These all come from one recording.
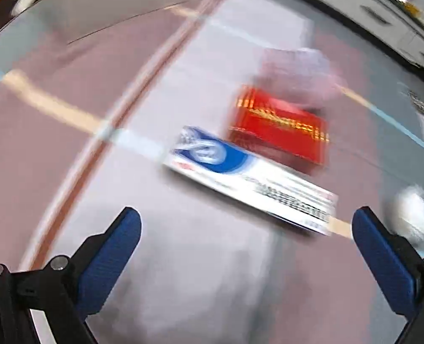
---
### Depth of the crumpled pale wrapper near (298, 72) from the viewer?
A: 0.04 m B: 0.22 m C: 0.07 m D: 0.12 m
B

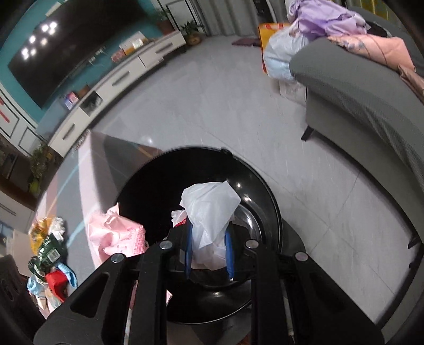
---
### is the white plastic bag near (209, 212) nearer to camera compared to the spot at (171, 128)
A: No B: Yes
B

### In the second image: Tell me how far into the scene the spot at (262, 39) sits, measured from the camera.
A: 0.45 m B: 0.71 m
B

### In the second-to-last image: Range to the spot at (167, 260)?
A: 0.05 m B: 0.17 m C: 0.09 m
B

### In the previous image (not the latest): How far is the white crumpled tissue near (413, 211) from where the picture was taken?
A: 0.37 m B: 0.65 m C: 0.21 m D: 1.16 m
C

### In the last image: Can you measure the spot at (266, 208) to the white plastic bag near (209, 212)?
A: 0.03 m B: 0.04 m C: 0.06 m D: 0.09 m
D

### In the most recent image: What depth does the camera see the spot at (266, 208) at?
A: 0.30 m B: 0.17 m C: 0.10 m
B

